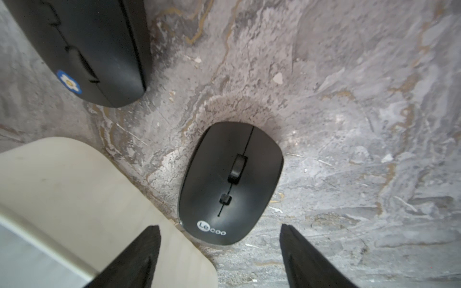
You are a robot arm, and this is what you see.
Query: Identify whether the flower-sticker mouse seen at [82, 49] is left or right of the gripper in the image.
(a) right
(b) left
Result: b
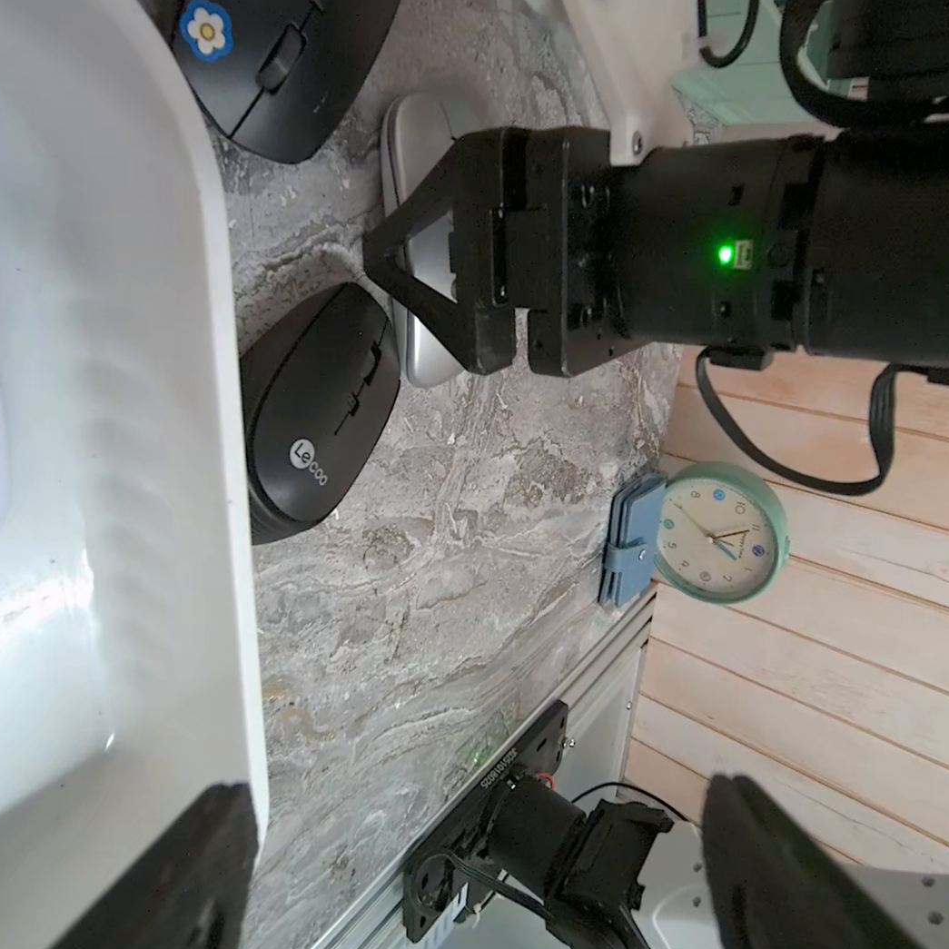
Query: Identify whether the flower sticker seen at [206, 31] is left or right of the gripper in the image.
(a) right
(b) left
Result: b
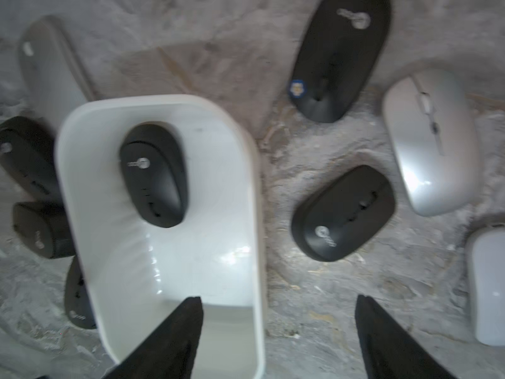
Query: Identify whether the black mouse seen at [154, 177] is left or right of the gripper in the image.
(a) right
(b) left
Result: b
